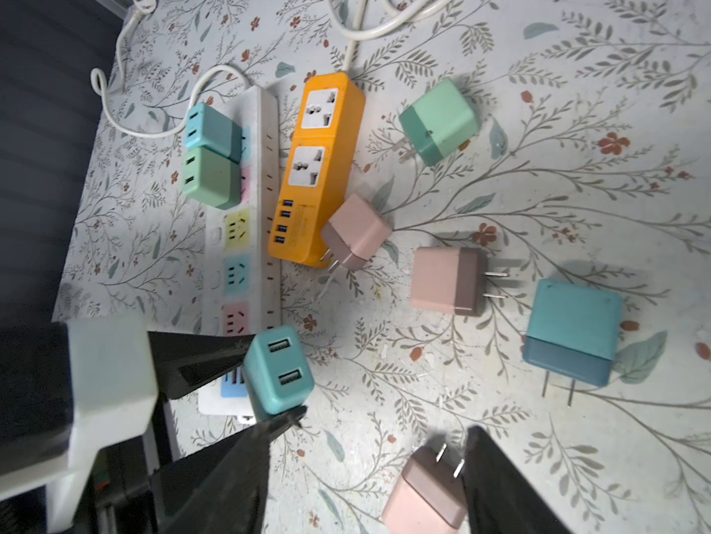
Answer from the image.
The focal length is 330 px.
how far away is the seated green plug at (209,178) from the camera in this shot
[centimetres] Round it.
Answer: 30
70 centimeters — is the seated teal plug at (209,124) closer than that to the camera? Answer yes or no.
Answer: yes
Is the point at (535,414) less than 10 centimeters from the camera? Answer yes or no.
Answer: no
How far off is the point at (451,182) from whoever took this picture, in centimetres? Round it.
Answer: 25
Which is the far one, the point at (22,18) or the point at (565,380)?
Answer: point at (22,18)
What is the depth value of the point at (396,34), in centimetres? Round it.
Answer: 30
